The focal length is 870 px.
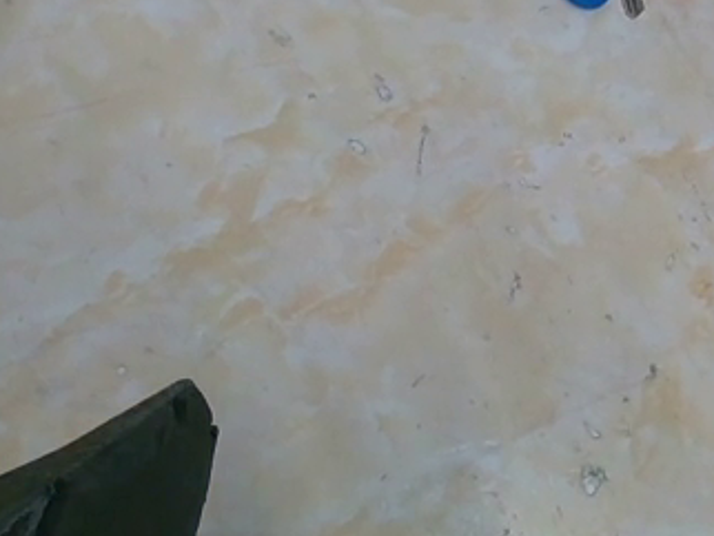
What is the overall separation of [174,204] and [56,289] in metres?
0.041

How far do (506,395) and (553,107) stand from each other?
111mm

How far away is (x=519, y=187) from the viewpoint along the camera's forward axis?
29.3 centimetres

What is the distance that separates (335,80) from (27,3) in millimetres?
97

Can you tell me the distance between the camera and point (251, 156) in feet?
0.910

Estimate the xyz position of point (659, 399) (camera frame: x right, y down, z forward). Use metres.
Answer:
(0.099, 0.043, 0.272)

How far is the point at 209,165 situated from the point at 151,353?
2.44 inches

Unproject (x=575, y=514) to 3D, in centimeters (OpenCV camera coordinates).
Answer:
(6.5, 7.4, 25.2)

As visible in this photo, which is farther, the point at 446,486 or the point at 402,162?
the point at 402,162

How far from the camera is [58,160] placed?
0.867ft

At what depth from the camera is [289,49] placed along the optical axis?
29.5cm

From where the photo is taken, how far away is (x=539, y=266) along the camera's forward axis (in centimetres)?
28.3

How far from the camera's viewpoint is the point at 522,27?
32.1 cm

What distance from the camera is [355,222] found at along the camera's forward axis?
276 mm

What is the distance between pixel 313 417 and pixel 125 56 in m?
0.128

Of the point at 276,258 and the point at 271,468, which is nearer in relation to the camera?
the point at 271,468

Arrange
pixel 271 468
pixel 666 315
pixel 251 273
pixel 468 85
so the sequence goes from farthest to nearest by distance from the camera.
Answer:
pixel 468 85 > pixel 666 315 > pixel 251 273 > pixel 271 468

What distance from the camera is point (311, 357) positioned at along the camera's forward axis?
256 millimetres

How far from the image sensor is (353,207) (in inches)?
10.93

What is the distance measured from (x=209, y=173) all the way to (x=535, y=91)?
0.121 metres

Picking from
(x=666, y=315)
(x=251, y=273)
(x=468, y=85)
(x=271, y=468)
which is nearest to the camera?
(x=271, y=468)

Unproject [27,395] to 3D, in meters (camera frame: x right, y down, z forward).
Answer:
(-0.086, 0.034, 0.237)

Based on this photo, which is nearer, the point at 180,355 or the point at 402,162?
the point at 180,355
